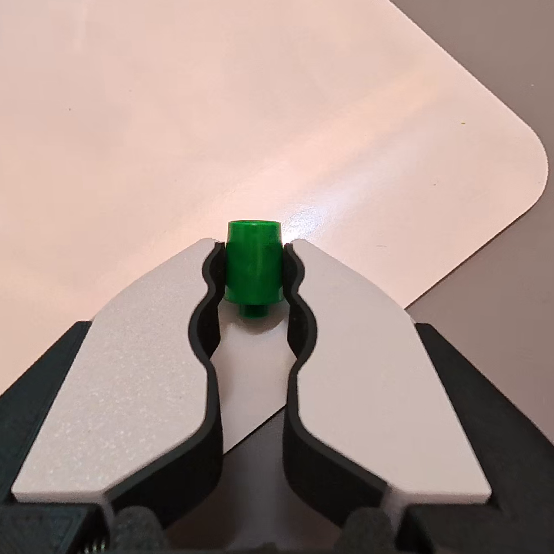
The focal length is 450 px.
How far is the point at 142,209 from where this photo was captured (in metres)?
0.154

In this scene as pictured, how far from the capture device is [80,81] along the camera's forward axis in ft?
0.548

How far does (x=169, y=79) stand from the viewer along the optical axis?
167 mm

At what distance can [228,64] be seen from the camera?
168 mm

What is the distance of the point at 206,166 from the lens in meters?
0.158

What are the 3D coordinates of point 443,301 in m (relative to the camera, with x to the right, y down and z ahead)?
(0.052, 0.008, 0.147)

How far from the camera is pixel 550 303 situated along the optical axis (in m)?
0.146

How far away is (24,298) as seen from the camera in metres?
0.146

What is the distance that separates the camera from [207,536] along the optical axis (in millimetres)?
130

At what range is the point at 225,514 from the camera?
0.131 meters
